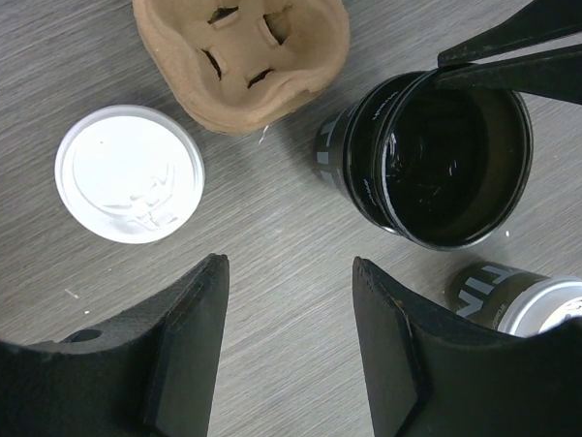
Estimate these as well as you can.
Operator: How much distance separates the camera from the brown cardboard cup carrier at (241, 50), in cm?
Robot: 24.2 cm from the camera.
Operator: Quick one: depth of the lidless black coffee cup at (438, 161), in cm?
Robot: It's 23.2 cm away.
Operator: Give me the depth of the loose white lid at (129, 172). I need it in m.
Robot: I'd estimate 0.245 m.
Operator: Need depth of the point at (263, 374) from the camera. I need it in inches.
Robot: Roughly 12.7 in.
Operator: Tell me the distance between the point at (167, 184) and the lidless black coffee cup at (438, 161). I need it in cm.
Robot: I'd say 17.2 cm.
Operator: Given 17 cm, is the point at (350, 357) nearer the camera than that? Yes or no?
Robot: no
